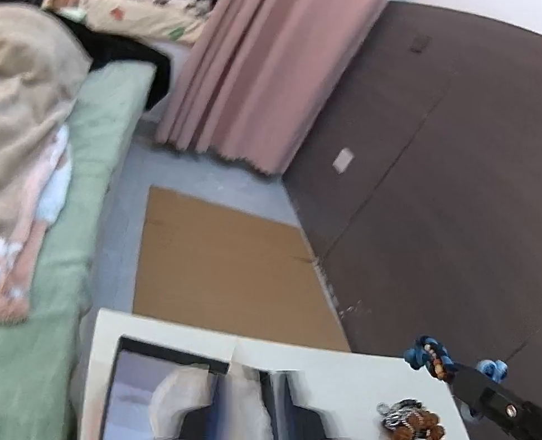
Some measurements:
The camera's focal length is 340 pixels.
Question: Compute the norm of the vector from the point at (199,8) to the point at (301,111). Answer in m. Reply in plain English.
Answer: The estimated distance from the point at (301,111) to the point at (199,8) is 0.698 m.

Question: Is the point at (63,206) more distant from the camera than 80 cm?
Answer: No.

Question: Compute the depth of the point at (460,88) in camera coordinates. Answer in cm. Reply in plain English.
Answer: In camera coordinates, the point at (460,88) has a depth of 94.6 cm.

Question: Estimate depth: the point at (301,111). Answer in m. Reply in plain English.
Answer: From the lens, the point at (301,111) is about 1.584 m away.

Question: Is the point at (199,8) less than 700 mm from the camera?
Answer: No.

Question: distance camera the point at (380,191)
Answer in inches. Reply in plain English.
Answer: The point at (380,191) sits 46.3 in from the camera.

